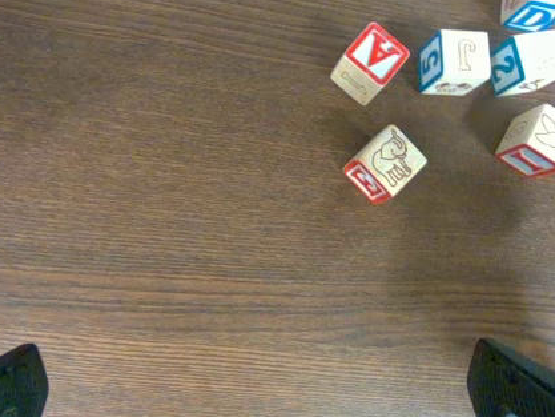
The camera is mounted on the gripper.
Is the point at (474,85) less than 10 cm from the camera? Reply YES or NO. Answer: NO
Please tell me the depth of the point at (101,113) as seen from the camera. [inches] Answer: 10 in
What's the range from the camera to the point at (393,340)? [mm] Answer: 262 mm
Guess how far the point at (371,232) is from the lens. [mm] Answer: 270 mm
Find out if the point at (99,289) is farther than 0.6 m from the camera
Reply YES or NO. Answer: NO
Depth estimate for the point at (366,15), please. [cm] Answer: 29 cm
